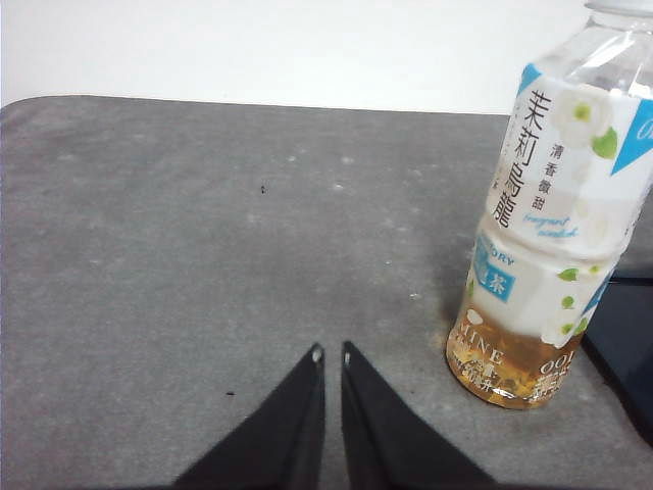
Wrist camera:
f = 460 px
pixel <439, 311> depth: 32.5 centimetres.
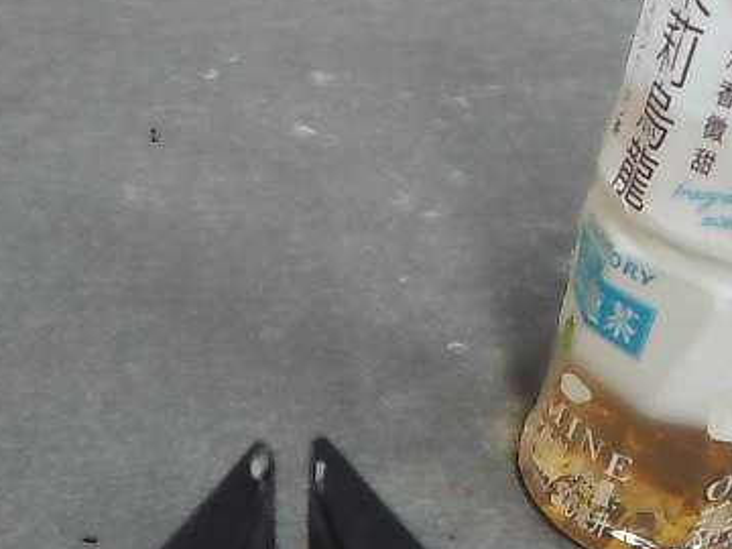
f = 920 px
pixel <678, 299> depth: 21.8 centimetres.
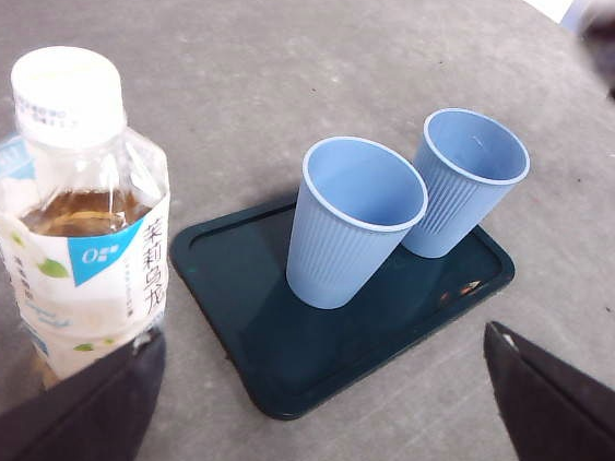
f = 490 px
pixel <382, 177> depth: 34.9 centimetres.
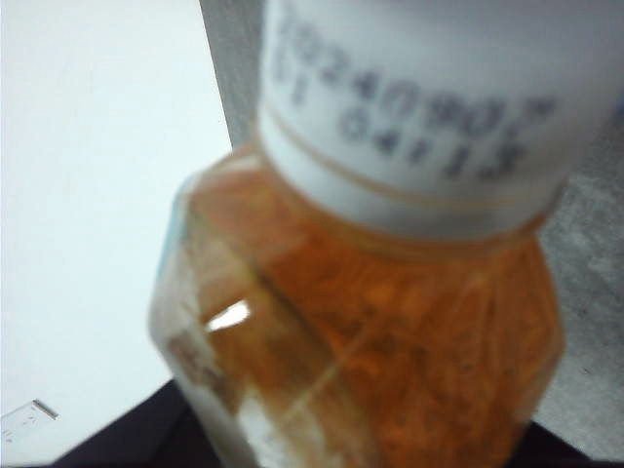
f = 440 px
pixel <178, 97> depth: 60.3 centimetres.
